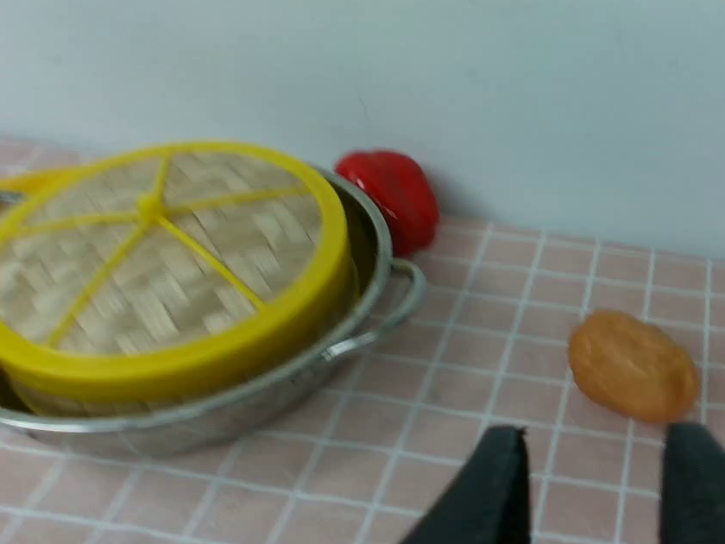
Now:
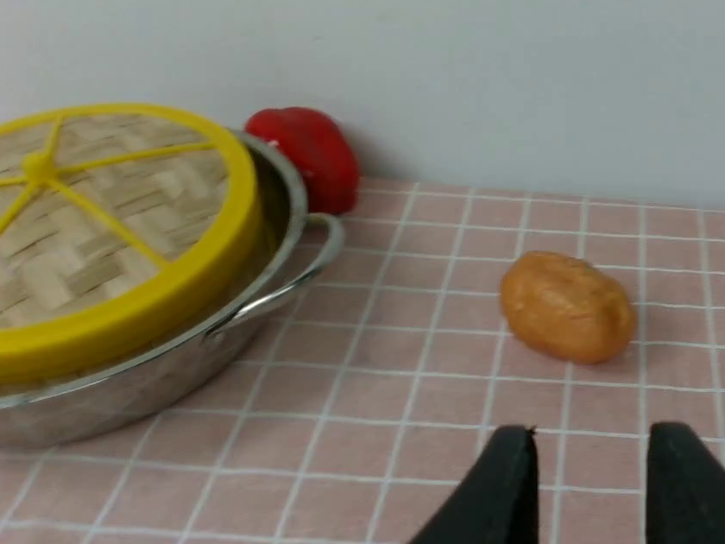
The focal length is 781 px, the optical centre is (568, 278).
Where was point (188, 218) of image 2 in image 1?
[283, 260]
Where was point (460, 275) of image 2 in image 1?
[529, 320]
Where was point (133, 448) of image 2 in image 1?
[220, 466]
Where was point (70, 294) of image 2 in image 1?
[175, 327]
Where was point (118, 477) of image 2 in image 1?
[204, 498]
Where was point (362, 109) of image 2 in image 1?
[447, 150]
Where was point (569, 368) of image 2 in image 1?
[630, 424]
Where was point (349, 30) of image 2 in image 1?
[443, 78]
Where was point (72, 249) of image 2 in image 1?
[177, 285]
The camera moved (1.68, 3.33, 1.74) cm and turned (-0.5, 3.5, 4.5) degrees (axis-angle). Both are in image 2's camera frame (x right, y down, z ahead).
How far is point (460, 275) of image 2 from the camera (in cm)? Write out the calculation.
Same point in image 1: (529, 320)
Lens distortion: small
Corrected for the turn = (529, 320) rotated by (0.5, -3.5, -4.5) degrees = (484, 318)
Disparity in y = 318 - 275 = 43 px
Pixels from centre = 318 - 278 = 40 px
Depth = (focal length * move down - pixels from centre * move ahead) / disparity = (781 * 3.33 - 40 * 1.74) / 43 = (2600.73 - 69.6) / 43 = 2531.13 / 43 = 58.9 cm
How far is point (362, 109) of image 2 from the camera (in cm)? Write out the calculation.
Same point in image 1: (447, 150)
Lens distortion: small
Corrected for the turn = (447, 150) rotated by (0.5, -3.5, -4.5) degrees = (387, 153)
Disparity in y = 153 - 109 = 44 px
Pixels from centre = 153 - 278 = -125 px
Depth = (focal length * move down - pixels from centre * move ahead) / disparity = (781 * 3.33 - (-125) * 1.74) / 44 = (2600.73 - (-217.5)) / 44 = 2818.23 / 44 = 64.1 cm
